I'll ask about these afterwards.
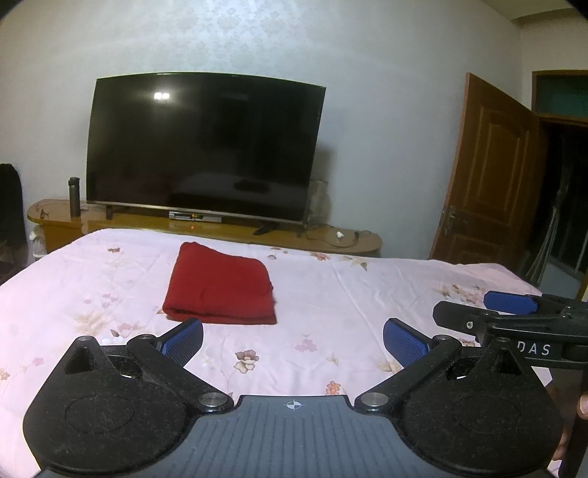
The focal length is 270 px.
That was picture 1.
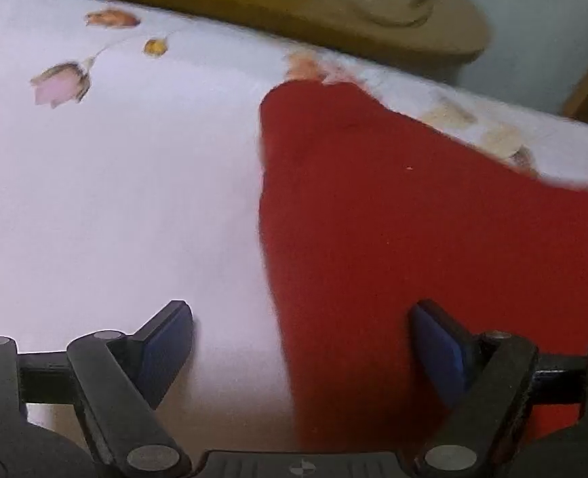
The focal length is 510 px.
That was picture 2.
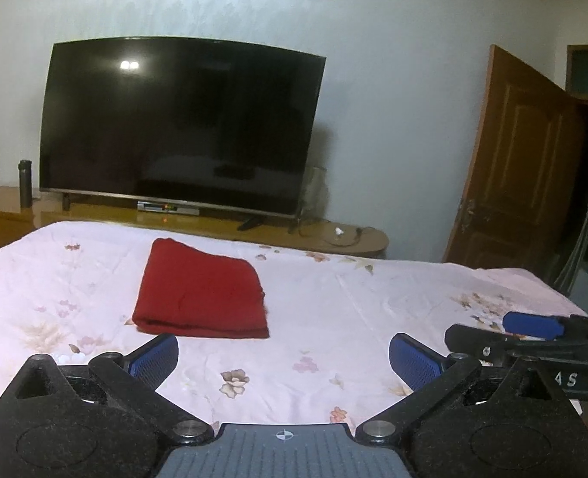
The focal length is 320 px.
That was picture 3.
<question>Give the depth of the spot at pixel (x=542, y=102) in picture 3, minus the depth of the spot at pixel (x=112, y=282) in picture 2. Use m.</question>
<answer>1.29</answer>
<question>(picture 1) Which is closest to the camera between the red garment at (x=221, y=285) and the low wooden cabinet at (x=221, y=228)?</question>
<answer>red garment</answer>
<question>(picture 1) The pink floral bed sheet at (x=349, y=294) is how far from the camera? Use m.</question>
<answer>0.72</answer>
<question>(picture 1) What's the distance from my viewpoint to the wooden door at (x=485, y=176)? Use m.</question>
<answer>1.55</answer>
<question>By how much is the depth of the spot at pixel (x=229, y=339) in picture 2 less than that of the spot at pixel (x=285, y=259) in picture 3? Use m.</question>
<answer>0.70</answer>
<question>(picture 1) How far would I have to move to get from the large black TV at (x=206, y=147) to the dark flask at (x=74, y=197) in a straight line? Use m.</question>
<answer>0.79</answer>
